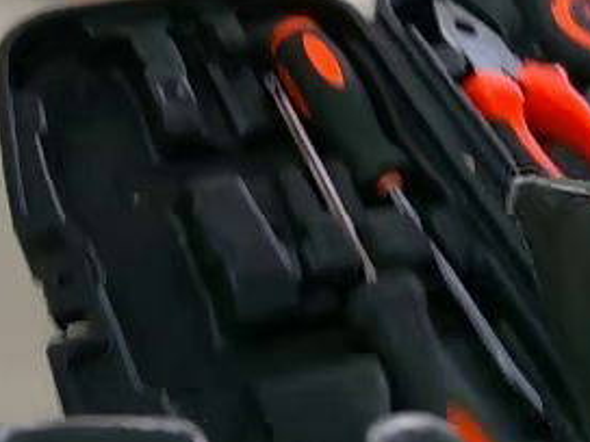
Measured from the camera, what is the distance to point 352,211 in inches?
10.72

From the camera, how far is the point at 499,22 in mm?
355

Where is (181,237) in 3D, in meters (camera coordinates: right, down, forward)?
(-0.035, 0.005, 0.264)

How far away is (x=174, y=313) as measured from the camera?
0.798 feet

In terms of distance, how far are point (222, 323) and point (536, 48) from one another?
0.184 m

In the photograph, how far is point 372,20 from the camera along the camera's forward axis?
350mm

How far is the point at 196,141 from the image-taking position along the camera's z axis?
0.934ft

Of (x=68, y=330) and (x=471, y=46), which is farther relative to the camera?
(x=471, y=46)

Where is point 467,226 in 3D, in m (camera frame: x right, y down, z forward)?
(0.053, 0.001, 0.275)

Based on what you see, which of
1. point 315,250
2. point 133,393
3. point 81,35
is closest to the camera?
point 133,393

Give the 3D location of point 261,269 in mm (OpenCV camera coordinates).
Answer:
(-10, 14, 248)

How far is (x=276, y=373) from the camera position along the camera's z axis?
0.769 feet

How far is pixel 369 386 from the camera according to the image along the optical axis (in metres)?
0.227

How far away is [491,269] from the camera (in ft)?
0.868

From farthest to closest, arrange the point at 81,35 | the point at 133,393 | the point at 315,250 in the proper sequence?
the point at 81,35, the point at 315,250, the point at 133,393

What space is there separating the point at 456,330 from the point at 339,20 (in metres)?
0.135

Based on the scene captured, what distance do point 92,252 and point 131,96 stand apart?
0.260ft

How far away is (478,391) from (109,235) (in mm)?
113

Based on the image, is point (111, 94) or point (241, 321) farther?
point (111, 94)

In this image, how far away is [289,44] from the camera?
12.40 inches

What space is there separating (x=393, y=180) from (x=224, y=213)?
0.058 meters

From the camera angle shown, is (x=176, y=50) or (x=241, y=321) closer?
(x=241, y=321)

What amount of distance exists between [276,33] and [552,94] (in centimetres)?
10.2
